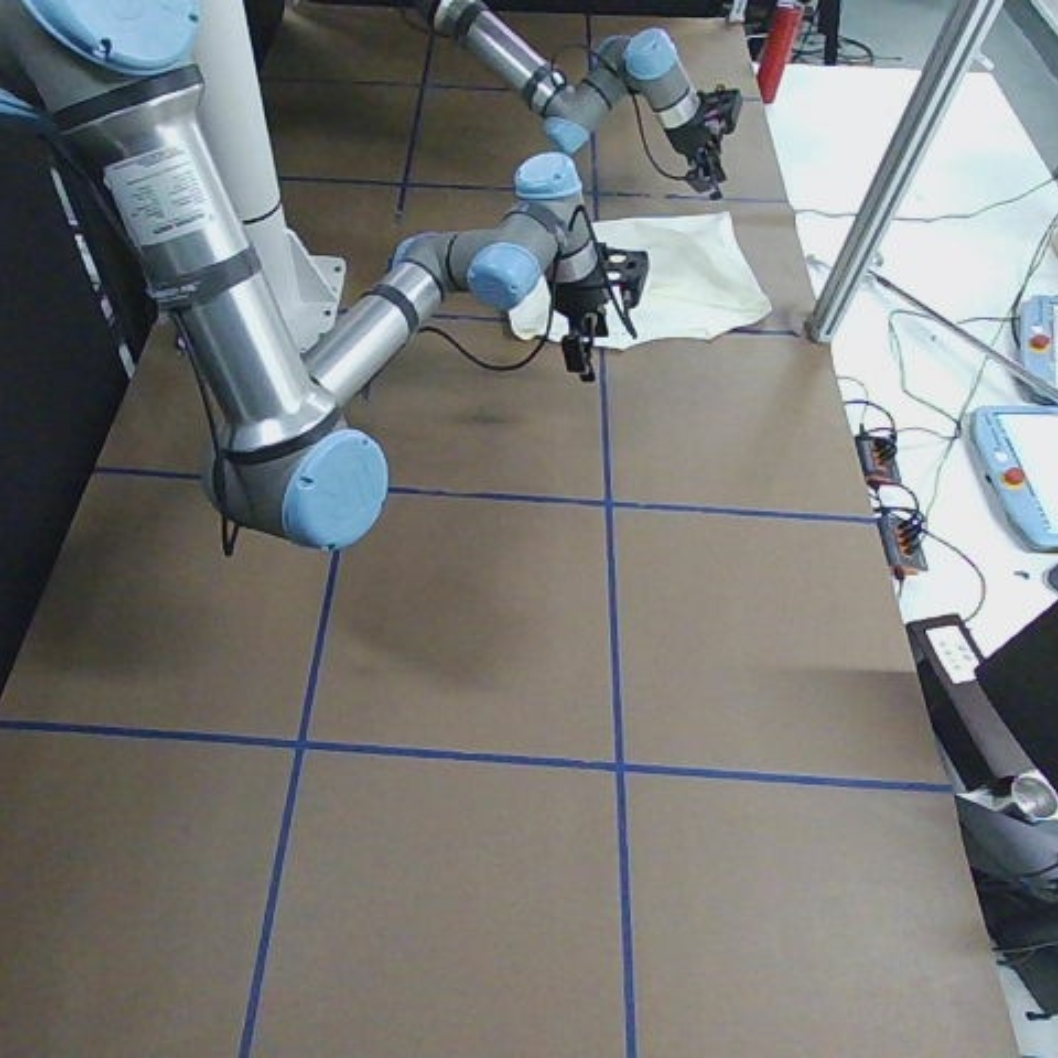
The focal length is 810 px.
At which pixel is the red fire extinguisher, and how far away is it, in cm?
(783, 38), 196.9 cm
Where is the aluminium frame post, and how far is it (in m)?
(889, 190), 1.190 m
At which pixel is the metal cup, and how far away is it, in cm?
(1037, 796), 106.3 cm
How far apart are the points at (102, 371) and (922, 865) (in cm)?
137.4
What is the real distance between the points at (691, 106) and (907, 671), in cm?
98.7
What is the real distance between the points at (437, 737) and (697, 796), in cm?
32.4
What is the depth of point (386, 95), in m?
1.91
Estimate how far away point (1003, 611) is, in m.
1.25
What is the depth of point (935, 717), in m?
1.08
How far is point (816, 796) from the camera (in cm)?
98.3
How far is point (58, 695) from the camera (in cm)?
105.7
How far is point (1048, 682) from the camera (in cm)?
91.0
